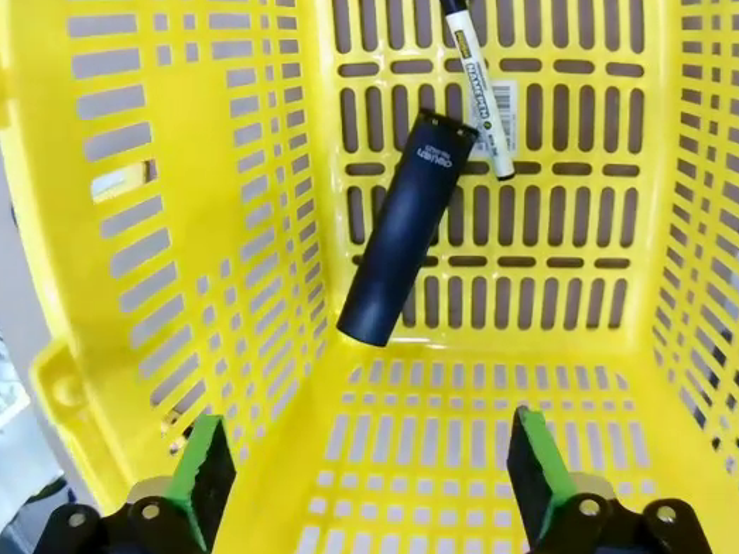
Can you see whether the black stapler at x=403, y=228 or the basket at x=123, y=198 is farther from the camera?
The black stapler.

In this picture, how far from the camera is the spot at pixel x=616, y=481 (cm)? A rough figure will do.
21 centimetres.

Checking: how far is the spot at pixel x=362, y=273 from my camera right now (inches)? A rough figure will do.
10 inches.

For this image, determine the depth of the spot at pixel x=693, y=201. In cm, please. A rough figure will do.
22 centimetres.

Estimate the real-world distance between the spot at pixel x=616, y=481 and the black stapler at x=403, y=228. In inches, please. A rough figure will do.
6 inches.

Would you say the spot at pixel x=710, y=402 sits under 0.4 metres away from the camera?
Yes.

